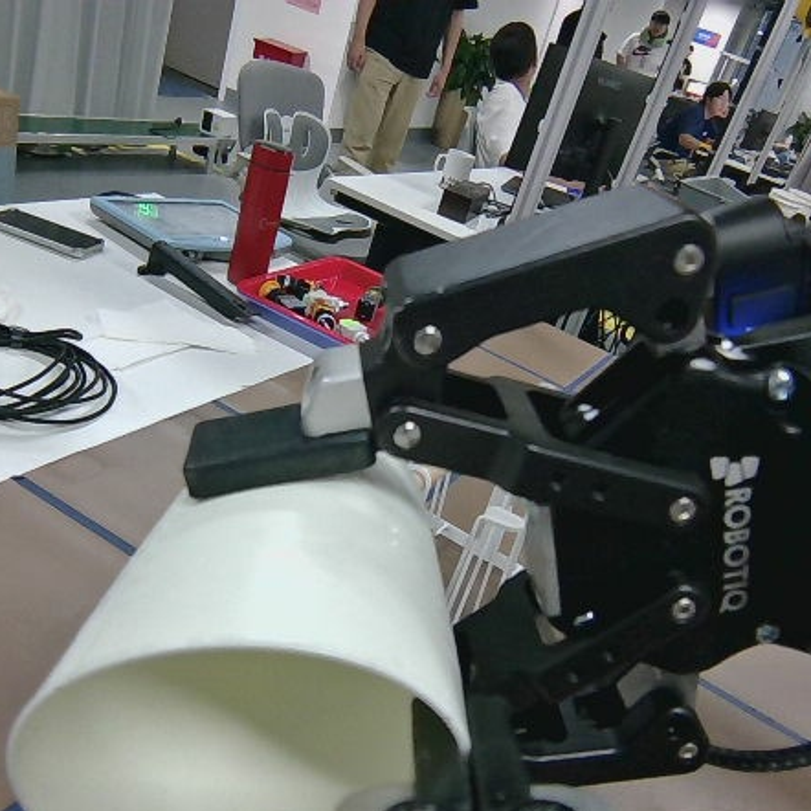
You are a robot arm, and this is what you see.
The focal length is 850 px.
how far to the cup at (x=257, y=679) from the fingertips
(A) 0.6 inches
(B) 1.1 inches
(C) 2.1 inches
(D) 3.9 inches

(C) 2.1 inches

